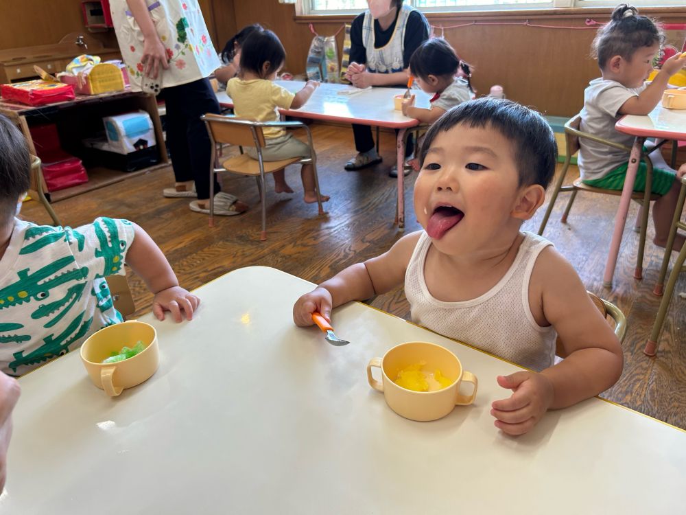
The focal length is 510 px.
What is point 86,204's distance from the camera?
138 inches

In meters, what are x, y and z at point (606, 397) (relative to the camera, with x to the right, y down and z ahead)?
(0.88, 0.47, 1.68)

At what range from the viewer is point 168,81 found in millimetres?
2996

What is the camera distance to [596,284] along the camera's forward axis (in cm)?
232

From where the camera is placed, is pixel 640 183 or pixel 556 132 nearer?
pixel 640 183

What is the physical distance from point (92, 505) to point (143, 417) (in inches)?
5.2

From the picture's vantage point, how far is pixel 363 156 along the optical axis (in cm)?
404

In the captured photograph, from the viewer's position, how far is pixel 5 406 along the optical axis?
0.50 m

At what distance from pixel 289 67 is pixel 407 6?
88.2 inches

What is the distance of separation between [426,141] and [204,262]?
199cm

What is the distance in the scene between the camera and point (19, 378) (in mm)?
764

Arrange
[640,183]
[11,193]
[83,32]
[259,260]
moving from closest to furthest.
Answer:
[11,193] < [640,183] < [259,260] < [83,32]

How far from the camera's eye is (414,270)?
3.29 ft

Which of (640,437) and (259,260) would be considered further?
(259,260)

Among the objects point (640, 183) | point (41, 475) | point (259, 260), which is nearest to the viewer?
point (41, 475)

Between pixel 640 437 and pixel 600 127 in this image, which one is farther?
pixel 600 127

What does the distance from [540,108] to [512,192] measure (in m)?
3.81

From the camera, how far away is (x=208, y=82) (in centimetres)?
314

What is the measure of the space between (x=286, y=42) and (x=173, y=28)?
288cm

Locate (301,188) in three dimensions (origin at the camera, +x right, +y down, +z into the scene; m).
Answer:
(-0.30, -0.50, 3.68)

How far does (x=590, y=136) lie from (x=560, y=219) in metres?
0.93

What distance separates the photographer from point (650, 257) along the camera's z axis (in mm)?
2539

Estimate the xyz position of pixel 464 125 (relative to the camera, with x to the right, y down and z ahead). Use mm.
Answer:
(201, -218, 836)
